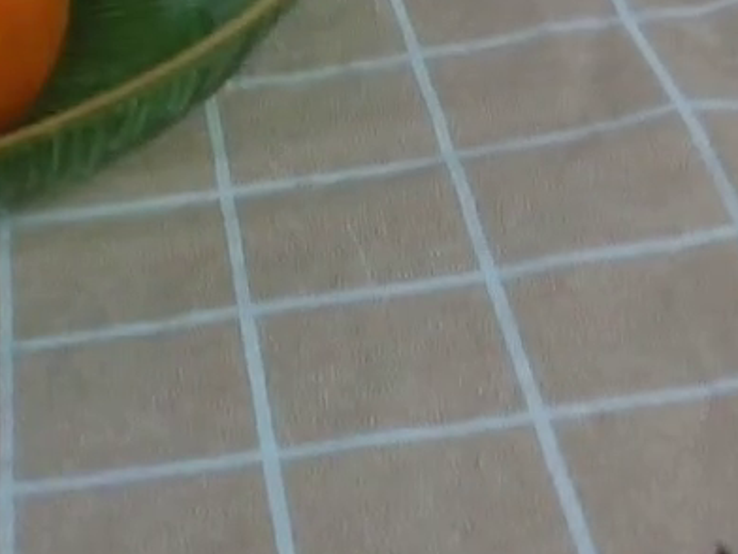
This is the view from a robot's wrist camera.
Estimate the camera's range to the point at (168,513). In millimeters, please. ~301 millimeters
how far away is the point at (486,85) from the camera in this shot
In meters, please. ~0.394 meters
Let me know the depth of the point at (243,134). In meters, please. ~0.386 meters
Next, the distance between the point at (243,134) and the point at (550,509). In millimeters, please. ~128 millimeters
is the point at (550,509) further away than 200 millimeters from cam yep
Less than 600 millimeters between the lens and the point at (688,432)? yep
